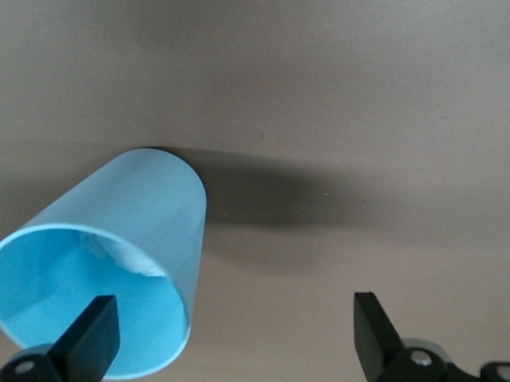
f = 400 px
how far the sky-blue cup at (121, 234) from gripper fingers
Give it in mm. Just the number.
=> 57
